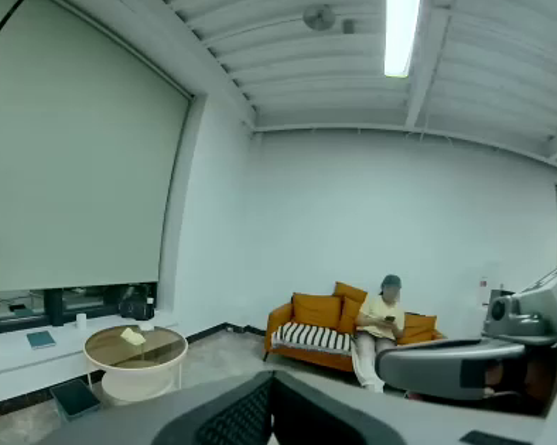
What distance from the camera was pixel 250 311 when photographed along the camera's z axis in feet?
8.33

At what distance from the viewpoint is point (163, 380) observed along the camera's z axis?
0.93 m

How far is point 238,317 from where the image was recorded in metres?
2.56

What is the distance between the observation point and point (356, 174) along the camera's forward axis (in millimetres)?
2461

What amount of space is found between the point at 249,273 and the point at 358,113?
237.8cm

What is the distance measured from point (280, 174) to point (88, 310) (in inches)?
97.67

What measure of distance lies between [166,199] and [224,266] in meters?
1.03

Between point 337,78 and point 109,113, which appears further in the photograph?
point 337,78

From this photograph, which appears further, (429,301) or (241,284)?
(241,284)

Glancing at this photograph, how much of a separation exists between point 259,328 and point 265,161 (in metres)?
2.18

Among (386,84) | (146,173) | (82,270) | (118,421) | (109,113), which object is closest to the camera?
(118,421)

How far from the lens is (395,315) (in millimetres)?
1776

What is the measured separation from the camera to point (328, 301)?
2167mm

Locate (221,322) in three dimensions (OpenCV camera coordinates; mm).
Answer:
(-735, 1259, 2444)

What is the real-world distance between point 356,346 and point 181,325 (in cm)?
166.6

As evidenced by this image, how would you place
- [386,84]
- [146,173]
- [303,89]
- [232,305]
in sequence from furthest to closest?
[232,305], [303,89], [386,84], [146,173]

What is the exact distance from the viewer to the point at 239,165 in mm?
2707

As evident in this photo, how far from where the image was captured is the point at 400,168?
91.30 inches

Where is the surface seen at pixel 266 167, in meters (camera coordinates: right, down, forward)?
(-0.153, -0.723, 2.820)

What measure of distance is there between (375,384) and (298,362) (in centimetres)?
81.3

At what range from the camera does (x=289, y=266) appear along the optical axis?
8.203 feet

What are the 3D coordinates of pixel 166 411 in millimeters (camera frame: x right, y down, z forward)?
(-39, 63, 50)

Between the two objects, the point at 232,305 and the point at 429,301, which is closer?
the point at 429,301
